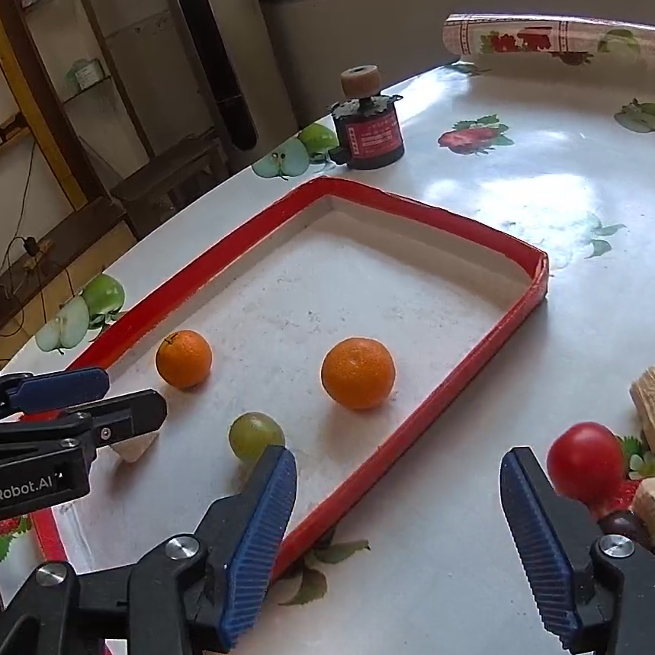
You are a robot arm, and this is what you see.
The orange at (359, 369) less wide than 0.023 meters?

nope

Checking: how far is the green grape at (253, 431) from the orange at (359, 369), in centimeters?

5.7

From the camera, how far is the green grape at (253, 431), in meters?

0.207

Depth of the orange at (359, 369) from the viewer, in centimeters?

21.3

